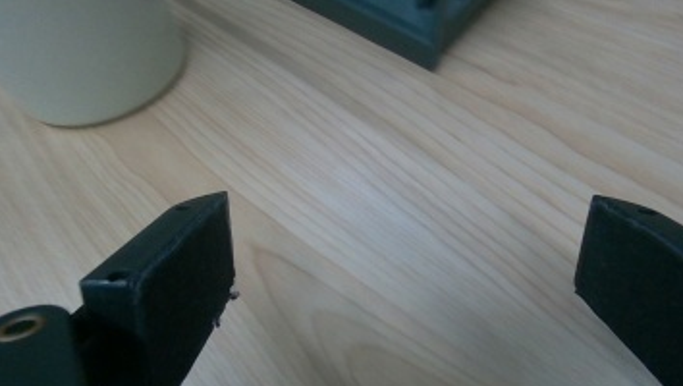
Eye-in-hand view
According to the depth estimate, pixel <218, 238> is 0.084 m from the camera.
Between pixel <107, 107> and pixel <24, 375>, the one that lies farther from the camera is pixel <107, 107>.
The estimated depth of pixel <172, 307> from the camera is 0.068 m.
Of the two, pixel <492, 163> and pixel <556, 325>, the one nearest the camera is pixel <556, 325>.
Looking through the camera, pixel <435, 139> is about 0.166 m away.
